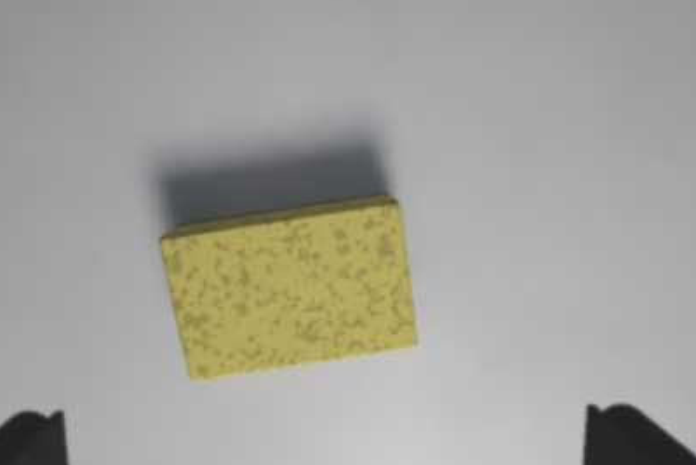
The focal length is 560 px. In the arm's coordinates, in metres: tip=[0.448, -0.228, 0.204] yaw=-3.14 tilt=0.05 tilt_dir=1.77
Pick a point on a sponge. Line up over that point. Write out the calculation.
Sponge: pixel (291, 286)
Where the gripper would land: (321, 280)
Offset right in the picture ≈ -0.013 m
Offset up in the picture ≈ -0.003 m
Picture right, in the arm's axes = (cos(yaw), sin(yaw)) = (cos(-3.14), sin(-3.14)) = (-1.000, -0.002)
Picture up, in the arm's axes = (-sin(yaw), cos(yaw)) = (0.002, -1.000)
Move = offset right × picture right + offset up × picture up = -0.013 × (-1.000, -0.002) + (-0.003) × (0.002, -1.000) = (0.013, 0.003) m
Goal = tip + move = (0.448, -0.228) + (0.013, 0.003) = (0.461, -0.225) m
Length of the move = √(0.013² + 0.003²) = 0.013 m
Lined up before moving (within 0.02 m)? 0.013 < 0.02, so yes
